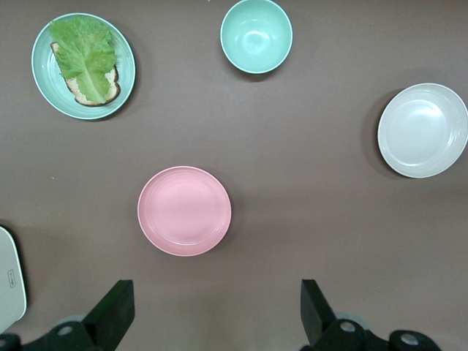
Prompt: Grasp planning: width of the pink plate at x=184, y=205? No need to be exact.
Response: Looks like 0.20 m.

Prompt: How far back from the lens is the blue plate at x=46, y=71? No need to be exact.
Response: Its depth is about 0.56 m.

